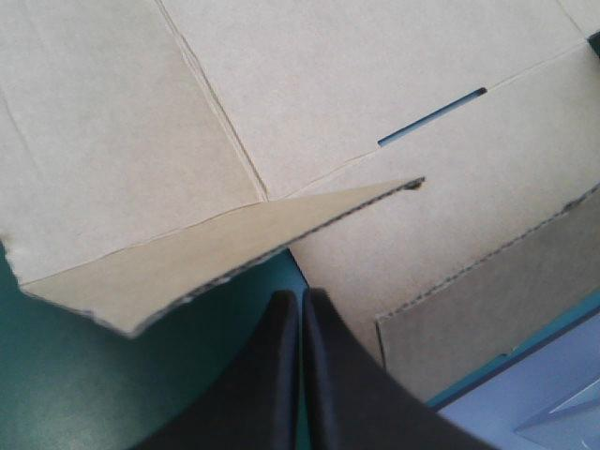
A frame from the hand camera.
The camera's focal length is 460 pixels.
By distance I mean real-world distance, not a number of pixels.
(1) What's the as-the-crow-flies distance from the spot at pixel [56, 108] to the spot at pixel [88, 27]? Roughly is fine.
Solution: ~4 cm
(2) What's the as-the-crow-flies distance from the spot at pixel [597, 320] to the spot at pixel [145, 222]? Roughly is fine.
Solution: ~20 cm
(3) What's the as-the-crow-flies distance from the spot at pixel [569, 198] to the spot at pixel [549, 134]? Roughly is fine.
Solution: ~3 cm
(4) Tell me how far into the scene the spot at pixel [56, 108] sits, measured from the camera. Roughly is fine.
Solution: ~21 cm
